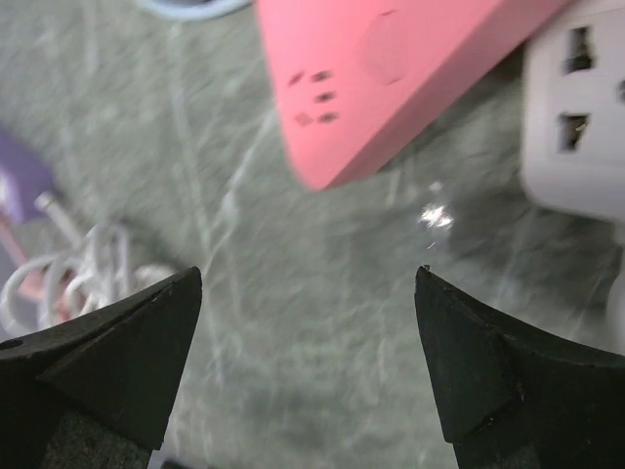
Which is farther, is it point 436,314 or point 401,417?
point 401,417

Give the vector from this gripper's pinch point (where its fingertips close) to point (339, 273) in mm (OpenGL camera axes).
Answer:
(15, -3, -51)

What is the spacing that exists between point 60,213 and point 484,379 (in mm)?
353

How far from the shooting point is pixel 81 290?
308 millimetres

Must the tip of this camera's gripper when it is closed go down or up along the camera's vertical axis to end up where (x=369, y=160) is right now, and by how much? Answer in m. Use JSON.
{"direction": "up", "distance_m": 0.043}

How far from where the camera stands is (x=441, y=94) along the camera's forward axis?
104 millimetres

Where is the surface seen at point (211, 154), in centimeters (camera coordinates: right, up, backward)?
(-6.2, 4.4, -21.7)

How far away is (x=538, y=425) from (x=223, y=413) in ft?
1.026

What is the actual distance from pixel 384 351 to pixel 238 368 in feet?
0.431

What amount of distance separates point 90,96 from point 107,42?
46 millimetres

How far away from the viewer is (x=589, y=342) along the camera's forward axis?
0.482 feet

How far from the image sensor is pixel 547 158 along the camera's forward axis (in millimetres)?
105

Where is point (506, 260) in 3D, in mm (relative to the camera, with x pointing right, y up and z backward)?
(74, -11, -152)

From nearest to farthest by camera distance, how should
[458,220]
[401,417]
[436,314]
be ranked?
1. [436,314]
2. [458,220]
3. [401,417]

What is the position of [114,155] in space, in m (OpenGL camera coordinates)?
(-0.144, 0.054, -0.268)

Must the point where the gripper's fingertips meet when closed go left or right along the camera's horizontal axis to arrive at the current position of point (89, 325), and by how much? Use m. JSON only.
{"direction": "left", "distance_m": 0.050}

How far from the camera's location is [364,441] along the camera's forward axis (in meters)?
0.241

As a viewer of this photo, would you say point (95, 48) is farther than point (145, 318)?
Yes

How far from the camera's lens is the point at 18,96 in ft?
1.014

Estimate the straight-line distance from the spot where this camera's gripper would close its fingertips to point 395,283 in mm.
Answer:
55

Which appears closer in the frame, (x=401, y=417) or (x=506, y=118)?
(x=506, y=118)

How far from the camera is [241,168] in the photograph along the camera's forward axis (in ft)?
0.684

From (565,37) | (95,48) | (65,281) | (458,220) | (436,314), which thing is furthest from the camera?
(65,281)

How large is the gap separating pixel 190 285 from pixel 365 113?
0.086 metres

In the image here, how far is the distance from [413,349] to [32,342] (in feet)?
0.526

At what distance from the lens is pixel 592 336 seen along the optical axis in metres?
0.145

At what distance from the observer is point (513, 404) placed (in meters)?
0.073
